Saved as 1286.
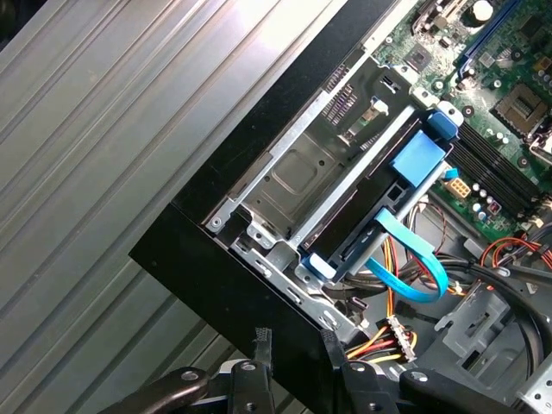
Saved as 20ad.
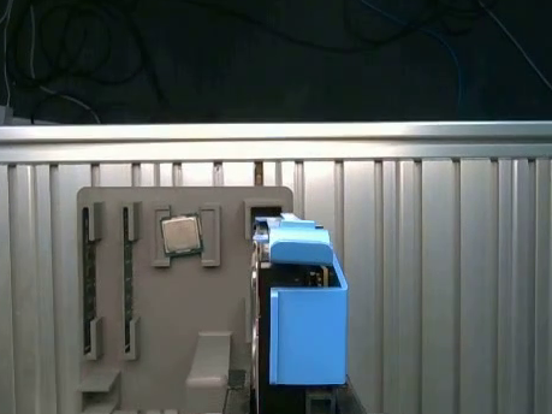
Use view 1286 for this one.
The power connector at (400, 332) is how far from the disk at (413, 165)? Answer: Roughly 92 millimeters
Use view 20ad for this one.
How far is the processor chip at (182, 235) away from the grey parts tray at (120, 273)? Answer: Roughly 70 millimeters
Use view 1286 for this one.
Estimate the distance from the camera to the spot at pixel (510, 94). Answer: Roughly 332 millimeters
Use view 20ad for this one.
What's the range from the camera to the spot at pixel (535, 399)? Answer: Roughly 494 millimeters
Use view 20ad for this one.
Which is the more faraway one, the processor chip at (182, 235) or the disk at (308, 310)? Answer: The processor chip
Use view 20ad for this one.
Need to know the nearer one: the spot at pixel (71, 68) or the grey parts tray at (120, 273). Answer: The grey parts tray at (120, 273)
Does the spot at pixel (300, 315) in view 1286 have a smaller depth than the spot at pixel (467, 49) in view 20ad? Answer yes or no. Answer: Yes
